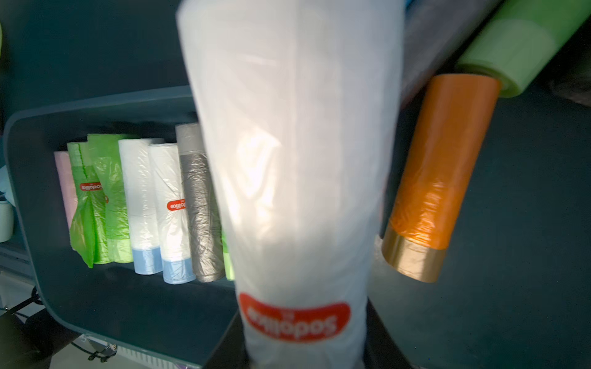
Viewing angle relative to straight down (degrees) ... 19
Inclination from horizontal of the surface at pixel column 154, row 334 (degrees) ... 79
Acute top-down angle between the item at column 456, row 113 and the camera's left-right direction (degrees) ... 79
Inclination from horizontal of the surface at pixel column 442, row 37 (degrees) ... 21
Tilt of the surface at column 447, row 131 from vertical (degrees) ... 79
